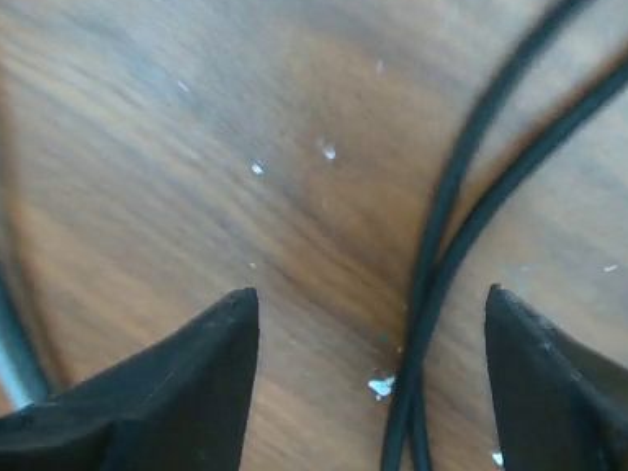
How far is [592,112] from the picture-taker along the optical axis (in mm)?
174

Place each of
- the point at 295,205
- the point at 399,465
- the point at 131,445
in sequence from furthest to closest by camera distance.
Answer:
1. the point at 399,465
2. the point at 295,205
3. the point at 131,445

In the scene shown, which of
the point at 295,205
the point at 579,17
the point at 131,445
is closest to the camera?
the point at 131,445

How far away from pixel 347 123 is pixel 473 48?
0.136 feet

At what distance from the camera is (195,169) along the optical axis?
0.644 ft

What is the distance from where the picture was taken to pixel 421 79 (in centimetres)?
18.0

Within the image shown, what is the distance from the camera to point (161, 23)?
186 mm

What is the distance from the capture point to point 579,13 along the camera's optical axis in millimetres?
169

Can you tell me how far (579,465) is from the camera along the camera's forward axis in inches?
3.01

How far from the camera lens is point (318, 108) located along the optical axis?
186mm

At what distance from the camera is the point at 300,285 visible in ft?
0.66

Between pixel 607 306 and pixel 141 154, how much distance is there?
0.15 m

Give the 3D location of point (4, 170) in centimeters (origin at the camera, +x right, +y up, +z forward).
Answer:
(-9.4, 2.0, 20.5)

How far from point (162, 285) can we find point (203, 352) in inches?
4.22

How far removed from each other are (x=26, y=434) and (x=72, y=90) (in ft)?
0.48

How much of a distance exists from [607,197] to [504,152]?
33 millimetres

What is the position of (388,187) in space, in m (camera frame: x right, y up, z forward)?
(0.022, 0.014, 0.190)

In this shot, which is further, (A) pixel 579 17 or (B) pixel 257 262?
(B) pixel 257 262

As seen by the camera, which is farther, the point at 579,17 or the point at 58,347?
the point at 58,347

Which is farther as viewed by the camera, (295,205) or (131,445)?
(295,205)

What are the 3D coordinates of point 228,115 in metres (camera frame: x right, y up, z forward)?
(-0.025, 0.035, 0.190)

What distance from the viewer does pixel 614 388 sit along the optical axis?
0.09 metres

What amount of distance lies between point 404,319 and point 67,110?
0.12 meters
